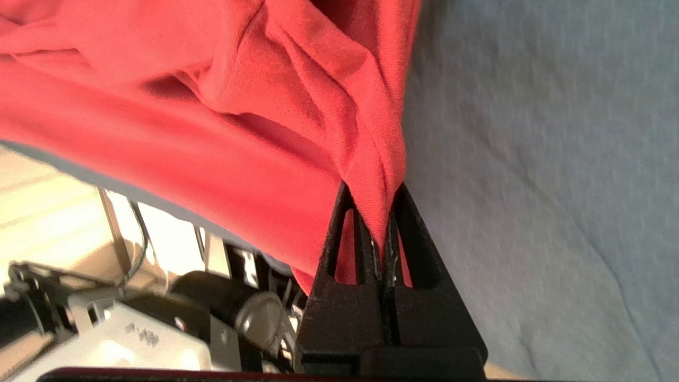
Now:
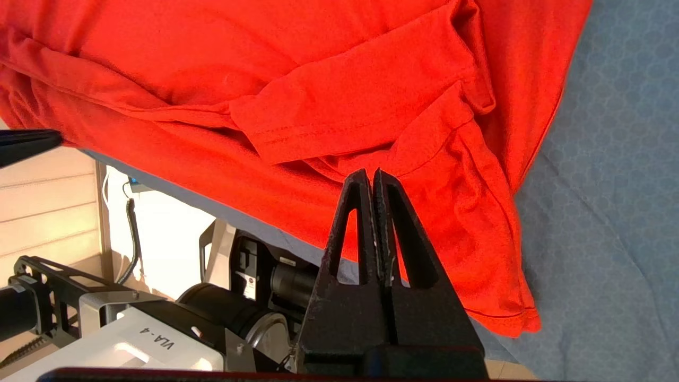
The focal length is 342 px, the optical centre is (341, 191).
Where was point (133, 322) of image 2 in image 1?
[120, 318]
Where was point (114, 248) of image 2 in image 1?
[124, 235]
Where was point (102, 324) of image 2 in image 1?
[93, 321]
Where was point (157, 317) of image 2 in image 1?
[144, 310]
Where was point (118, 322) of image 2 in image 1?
[106, 319]
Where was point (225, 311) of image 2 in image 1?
[214, 295]
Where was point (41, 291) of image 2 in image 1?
[35, 294]
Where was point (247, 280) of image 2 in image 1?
[246, 257]
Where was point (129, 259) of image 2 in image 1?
[140, 244]
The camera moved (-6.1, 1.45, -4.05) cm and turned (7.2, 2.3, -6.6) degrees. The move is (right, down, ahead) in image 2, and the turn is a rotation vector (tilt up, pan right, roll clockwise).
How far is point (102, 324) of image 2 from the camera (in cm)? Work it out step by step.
In image 1: (93, 321)
Lens distortion: small
With the camera's turn undone = (93, 321) rotated by (-7.2, -2.3, 6.6) degrees = (40, 344)
Shift in x = 40 - 102 = -62 px
Pixels from centre = 40 - 341 = -301 px
Depth = (focal length * move right - pixels from centre * move ahead) / shift = (342 * (-6.1) - (-301) * (-4.05)) / (-62) = (-2086.2 - 1219.05) / (-62) = -3305.25 / (-62) = 53.3 cm
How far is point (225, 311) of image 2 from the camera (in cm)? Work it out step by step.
In image 1: (214, 295)
Lens distortion: small
With the camera's turn undone = (214, 295) rotated by (-7.2, -2.3, 6.6) degrees = (177, 329)
Shift in x = 177 - 225 = -48 px
Pixels from centre = 177 - 341 = -164 px
Depth = (focal length * move right - pixels from centre * move ahead) / shift = (342 * (-6.1) - (-164) * (-4.05)) / (-48) = (-2086.2 - 664.2) / (-48) = -2750.4 / (-48) = 57.3 cm
